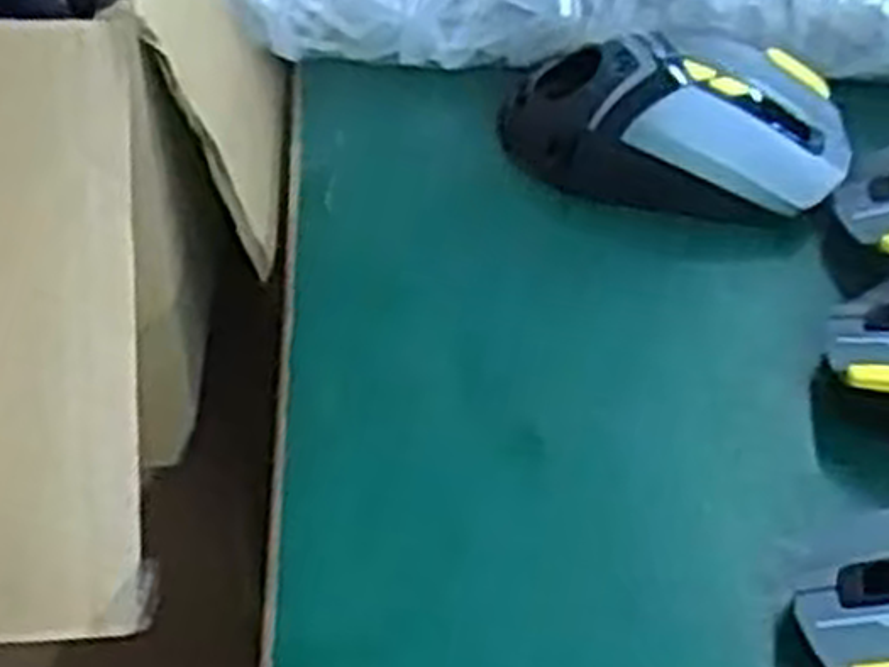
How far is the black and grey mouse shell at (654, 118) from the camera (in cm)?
47.5
